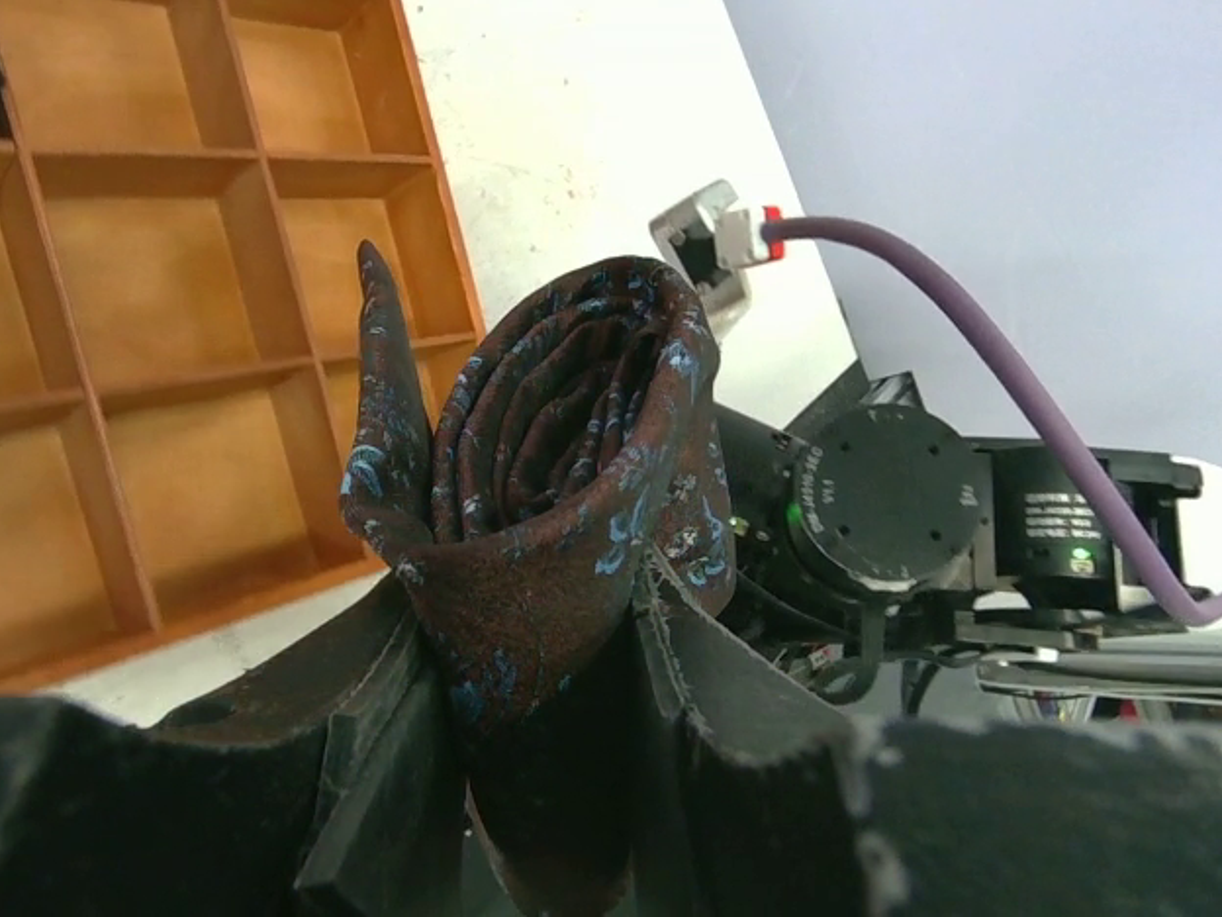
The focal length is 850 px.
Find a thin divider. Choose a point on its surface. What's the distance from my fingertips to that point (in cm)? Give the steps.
Where the fingertips would meet: pixel (545, 554), depth ≈ 14.9 cm
Thin divider: pixel (22, 216), depth ≈ 29.4 cm
Forward = object depth - fingertip depth = 29.4 - 14.9 = 14.5 cm
Right of the fingertips ≈ -18.8 cm
Down from the fingertips ≈ -10.1 cm
Straight-line distance = √(forward² + right² + down²) = √(14.5² + (-18.8)² + (-10.1)²) = 25.8 cm
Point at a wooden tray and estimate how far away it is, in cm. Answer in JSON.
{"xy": [57, 304], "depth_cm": 29.0}
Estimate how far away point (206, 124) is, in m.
0.360
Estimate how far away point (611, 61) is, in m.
0.567
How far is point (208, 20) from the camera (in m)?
0.346
